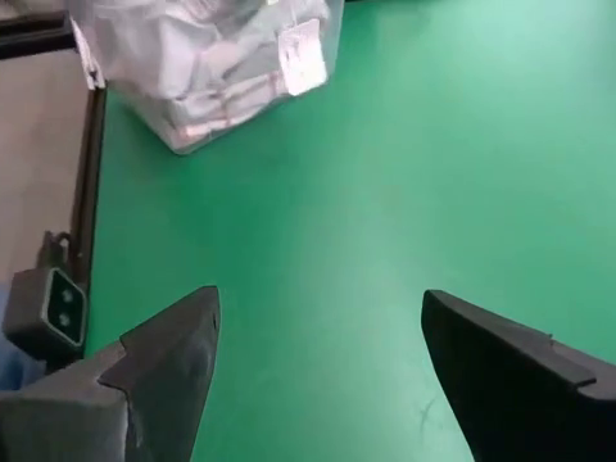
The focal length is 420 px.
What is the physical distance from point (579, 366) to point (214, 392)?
0.762ft

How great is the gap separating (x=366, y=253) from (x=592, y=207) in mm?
189

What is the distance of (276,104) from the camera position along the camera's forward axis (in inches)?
17.68

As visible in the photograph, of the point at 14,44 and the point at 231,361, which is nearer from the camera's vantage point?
the point at 231,361

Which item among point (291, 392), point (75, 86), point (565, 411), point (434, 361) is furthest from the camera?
point (75, 86)

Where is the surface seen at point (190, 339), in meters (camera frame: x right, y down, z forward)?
(-0.023, 0.021, 0.080)

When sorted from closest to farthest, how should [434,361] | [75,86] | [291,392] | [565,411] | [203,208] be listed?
1. [565,411]
2. [434,361]
3. [291,392]
4. [203,208]
5. [75,86]

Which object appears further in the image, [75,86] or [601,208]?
[75,86]

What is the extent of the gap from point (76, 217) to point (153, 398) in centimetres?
34.5

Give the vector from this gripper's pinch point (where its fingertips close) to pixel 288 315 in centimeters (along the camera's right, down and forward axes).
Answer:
(-1.8, 4.0, 18.4)

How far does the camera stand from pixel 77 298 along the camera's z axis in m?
0.280

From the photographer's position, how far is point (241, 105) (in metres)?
0.416

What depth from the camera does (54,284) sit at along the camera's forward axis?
0.838 feet

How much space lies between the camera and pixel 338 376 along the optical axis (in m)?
0.266

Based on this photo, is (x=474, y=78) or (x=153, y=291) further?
(x=474, y=78)

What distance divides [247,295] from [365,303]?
85 millimetres

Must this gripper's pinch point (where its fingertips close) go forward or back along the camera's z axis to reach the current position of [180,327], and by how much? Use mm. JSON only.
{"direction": "back", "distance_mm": 32}

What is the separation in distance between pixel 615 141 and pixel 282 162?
304 mm

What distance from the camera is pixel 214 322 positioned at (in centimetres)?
10.1

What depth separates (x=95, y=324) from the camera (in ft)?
0.953

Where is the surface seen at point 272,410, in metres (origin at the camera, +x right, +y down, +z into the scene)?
(-0.022, 0.110, 0.253)

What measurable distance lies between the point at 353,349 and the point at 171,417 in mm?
218

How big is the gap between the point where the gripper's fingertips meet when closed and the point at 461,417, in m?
0.040

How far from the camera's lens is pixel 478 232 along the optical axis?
1.096 feet

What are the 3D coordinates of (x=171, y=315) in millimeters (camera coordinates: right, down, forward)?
(-28, 17, 84)

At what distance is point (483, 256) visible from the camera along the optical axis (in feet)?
1.053

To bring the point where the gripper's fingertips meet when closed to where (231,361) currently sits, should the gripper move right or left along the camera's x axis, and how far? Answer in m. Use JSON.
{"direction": "left", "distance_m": 0.055}
